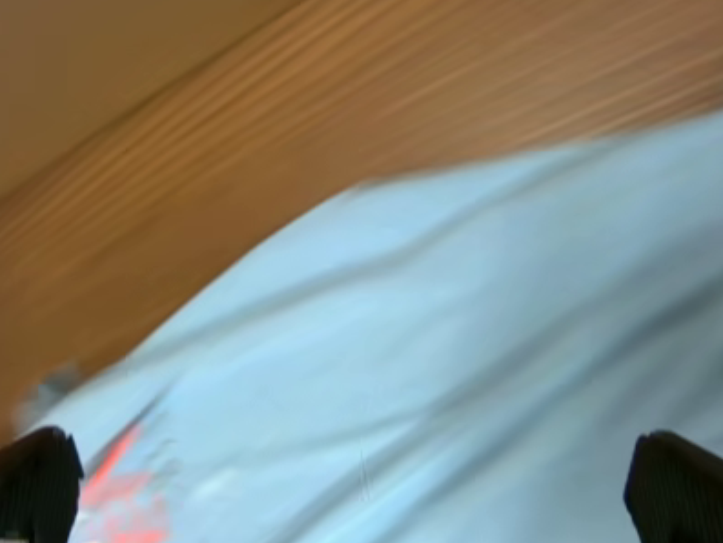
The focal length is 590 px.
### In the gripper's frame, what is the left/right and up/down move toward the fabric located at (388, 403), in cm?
Right 1.8 centimetres / down 13.8 centimetres.

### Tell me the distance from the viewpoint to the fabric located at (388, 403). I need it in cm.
31.6 centimetres.

